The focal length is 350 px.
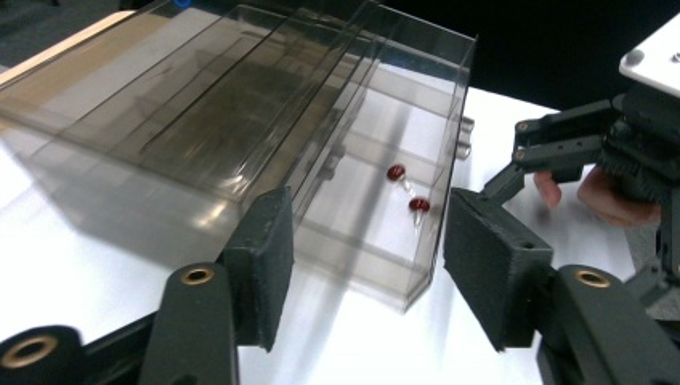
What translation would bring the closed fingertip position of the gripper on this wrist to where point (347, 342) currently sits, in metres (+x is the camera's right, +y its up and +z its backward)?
(-0.005, -0.082, -0.093)

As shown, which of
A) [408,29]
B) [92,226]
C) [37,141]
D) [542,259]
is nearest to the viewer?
[542,259]

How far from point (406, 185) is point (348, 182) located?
0.049 m

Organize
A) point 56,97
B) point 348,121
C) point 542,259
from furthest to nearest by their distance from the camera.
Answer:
point 348,121, point 56,97, point 542,259

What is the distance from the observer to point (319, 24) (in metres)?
0.295

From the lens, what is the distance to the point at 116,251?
0.222m

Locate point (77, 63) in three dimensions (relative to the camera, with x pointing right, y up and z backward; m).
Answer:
(-0.149, 0.073, -0.196)

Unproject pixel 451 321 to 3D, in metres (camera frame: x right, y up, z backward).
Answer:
(0.071, -0.083, -0.223)

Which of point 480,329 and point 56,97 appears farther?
point 480,329

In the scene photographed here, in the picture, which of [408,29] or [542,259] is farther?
[408,29]

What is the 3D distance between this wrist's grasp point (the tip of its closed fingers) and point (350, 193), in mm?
164

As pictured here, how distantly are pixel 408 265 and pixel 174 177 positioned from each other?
97mm

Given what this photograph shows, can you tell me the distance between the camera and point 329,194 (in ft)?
0.900

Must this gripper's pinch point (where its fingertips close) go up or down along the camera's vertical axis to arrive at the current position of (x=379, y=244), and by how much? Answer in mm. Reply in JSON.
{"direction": "down", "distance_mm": 30}

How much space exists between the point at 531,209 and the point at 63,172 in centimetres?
32.4

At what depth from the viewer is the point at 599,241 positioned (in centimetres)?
27.9

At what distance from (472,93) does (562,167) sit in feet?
0.629

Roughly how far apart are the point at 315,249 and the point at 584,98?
0.482m

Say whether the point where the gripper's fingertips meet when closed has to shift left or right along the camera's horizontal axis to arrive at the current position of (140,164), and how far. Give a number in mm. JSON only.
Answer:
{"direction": "left", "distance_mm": 89}

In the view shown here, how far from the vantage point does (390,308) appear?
22.3 centimetres

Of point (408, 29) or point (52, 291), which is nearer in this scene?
point (52, 291)

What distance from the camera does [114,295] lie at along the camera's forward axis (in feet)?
0.672

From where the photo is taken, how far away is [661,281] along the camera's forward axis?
0.166 metres

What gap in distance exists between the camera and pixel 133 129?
242 mm

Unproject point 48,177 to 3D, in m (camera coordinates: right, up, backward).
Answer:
(-0.153, 0.008, -0.182)

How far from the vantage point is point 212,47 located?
29.7cm

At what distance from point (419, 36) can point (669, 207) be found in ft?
0.666
